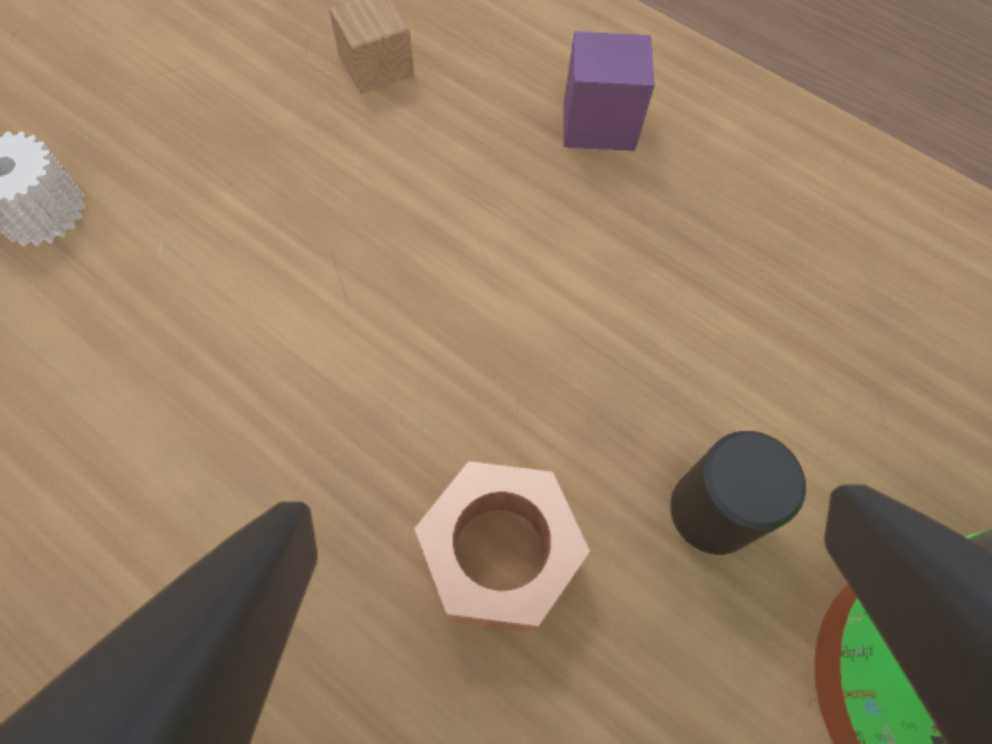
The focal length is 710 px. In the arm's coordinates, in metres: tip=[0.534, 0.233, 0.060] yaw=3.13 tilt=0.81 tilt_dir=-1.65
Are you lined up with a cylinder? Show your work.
Cylinder: at (738, 493)
Spot straight below the gripper: (537, 578)
Gap right in the image ≈ 0.047 m
Gap up in the image ≈ 0.017 m
Image right, in the arm's axes = (cos(yaw), sin(yaw)) = (cos(3.13), sin(3.13)) = (-1.000, 0.012)
Image up, in the arm's axes = (-sin(yaw), cos(yaw)) = (-0.012, -1.000)
Move = gap right · image right + gap up · image up = 0.047 · (-1.000, 0.012) + 0.017 · (-0.012, -1.000) = (-0.047, -0.016) m
New position = tip + move = (0.534, 0.233) + (-0.047, -0.016) = (0.487, 0.217) m
Distance to move = √((-0.047)² + (-0.016)²) = 0.050 m
Lined up (within 0.02 m)? 0.050 ≥ 0.02, so no
